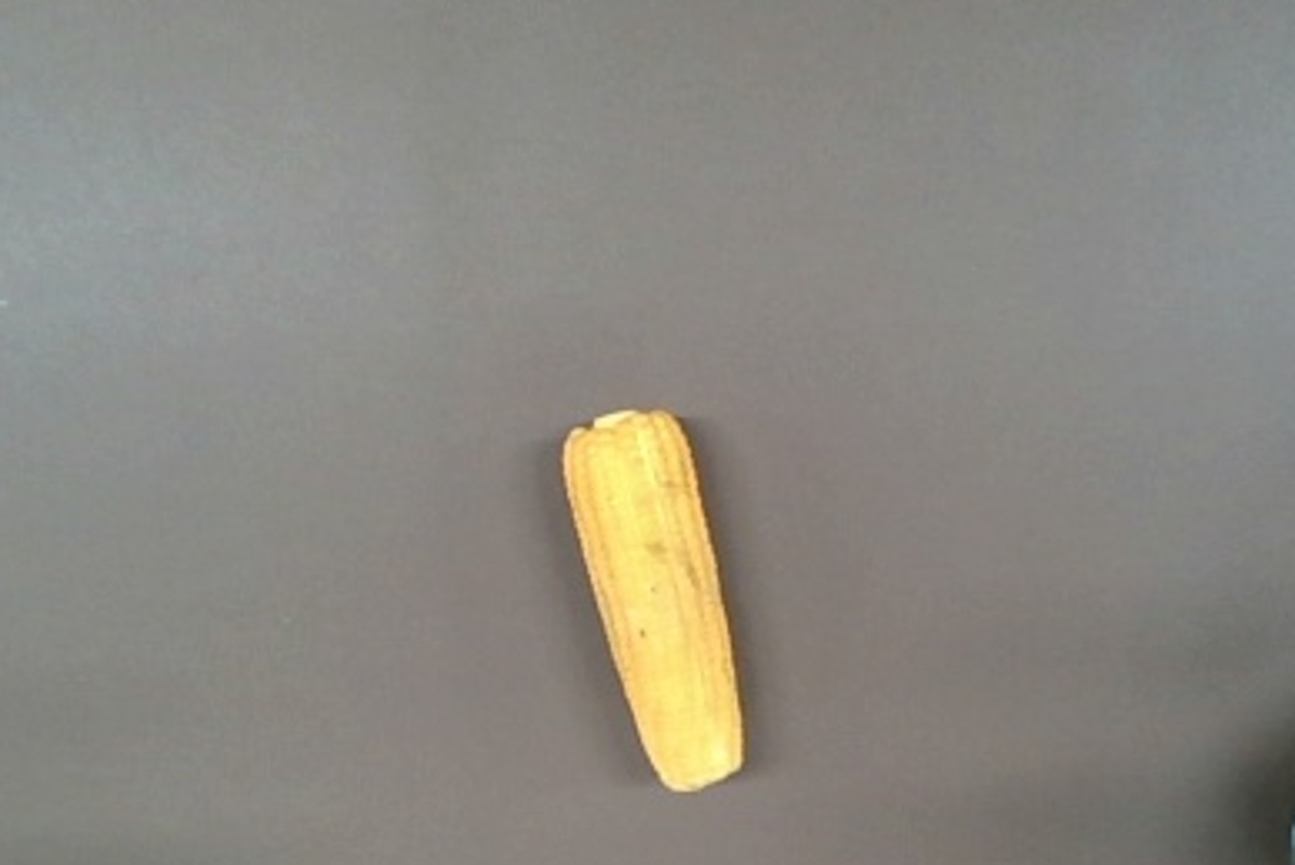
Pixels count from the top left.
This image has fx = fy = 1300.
<question>Do you know how wide the corn is?</question>
<answer>48 mm</answer>
<question>Please, the length of the corn?</question>
<answer>155 mm</answer>
<question>What depth does the camera see the corn at?</question>
<answer>500 mm</answer>
